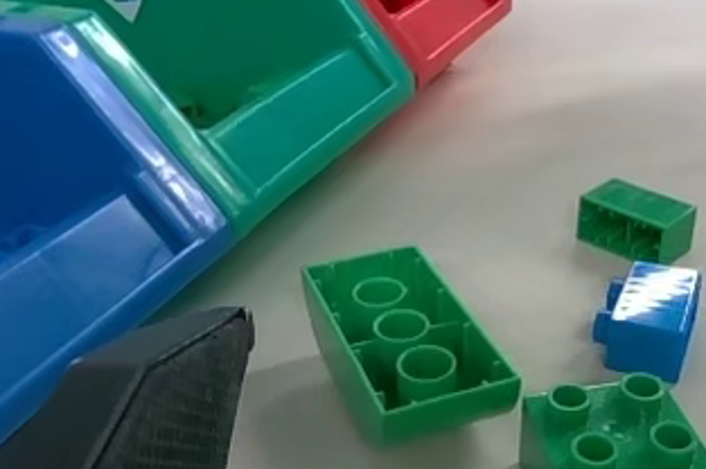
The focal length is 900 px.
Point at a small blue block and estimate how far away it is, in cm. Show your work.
Location: (648, 319)
Endpoints: (603, 309), (694, 329)
Size in the image = √((694 − 603)² + (329 − 309)²) = 93 px
Actual size ≈ 2.3 cm
Distance from the camera = focal length × actual size ÷ size in the image = 900 × 2.3 ÷ 93 = 22.3 cm
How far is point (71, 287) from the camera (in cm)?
18.9
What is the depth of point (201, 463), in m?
0.085
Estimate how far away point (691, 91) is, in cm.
39.7
